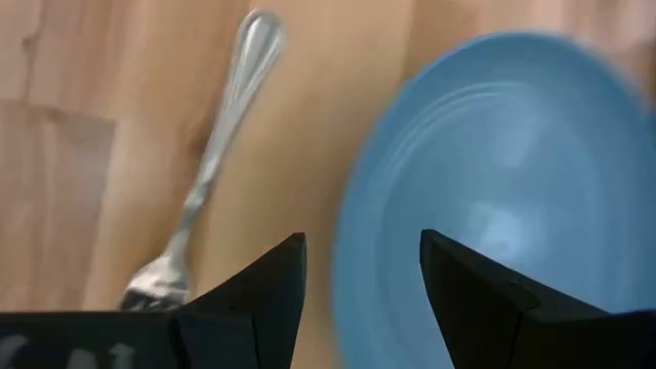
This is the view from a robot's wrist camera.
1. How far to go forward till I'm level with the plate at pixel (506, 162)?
Approximately 10.0 centimeters.
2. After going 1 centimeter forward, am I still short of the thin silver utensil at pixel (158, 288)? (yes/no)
Yes
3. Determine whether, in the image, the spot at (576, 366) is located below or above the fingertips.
The spot at (576, 366) appears below the fingertips in the image.
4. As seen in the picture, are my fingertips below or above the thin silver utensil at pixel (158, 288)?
In the picture, the fingertips are above the thin silver utensil at pixel (158, 288).
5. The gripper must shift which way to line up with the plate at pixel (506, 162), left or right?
Confirmed: right.
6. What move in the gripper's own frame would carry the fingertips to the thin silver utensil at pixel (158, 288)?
Move the gripper 8.6 centimeters to the left, 3.6 centimeters down and 2.5 centimeters forward.
